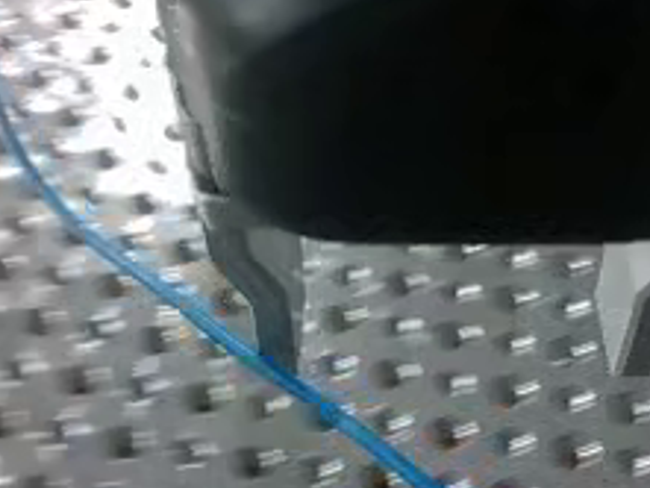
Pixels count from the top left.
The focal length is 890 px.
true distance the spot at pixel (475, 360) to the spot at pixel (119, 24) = 166 mm
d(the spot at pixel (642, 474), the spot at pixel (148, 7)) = 215 mm
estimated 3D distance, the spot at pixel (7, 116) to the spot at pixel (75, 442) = 113 mm
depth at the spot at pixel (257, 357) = 214 mm
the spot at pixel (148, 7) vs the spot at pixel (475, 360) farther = the spot at pixel (148, 7)
